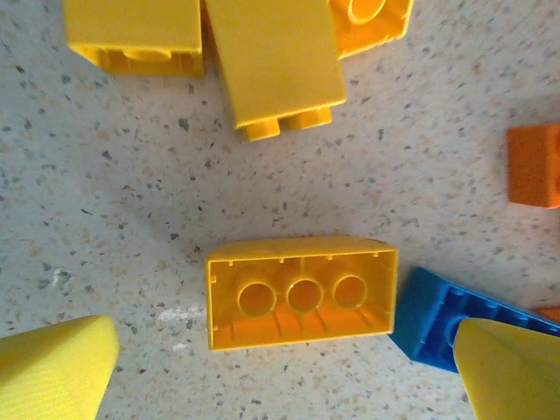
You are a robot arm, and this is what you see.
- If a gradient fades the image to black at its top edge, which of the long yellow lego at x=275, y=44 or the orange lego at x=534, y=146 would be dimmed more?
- The long yellow lego.
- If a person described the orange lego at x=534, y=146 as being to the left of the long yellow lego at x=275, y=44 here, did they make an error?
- Yes.
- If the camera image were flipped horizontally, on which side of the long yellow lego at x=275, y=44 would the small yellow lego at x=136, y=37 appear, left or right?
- Right.
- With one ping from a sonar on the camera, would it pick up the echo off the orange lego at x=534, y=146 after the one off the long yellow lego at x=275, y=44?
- Yes.
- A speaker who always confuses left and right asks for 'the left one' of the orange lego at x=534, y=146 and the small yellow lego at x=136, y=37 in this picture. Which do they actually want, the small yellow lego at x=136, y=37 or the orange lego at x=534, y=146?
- The orange lego.
